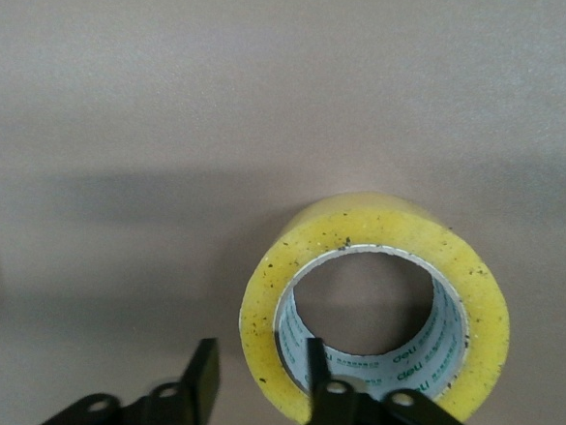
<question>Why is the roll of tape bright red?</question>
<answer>The roll of tape is not red; it is yellow.</answer>
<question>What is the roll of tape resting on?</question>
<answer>A plain greyish surface</answer>
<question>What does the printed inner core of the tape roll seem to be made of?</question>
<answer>Cardboard or thick paper</answer>
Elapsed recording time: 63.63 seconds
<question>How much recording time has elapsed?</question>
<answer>The elapsed recording time is 63.63 seconds.</answer>
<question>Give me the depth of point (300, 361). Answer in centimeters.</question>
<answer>The depth is 17.8 cm.</answer>
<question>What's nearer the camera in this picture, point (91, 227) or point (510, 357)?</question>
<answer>Point (510, 357) sits closer.</answer>
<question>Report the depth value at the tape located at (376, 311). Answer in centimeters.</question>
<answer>20.0 cm or so.</answer>
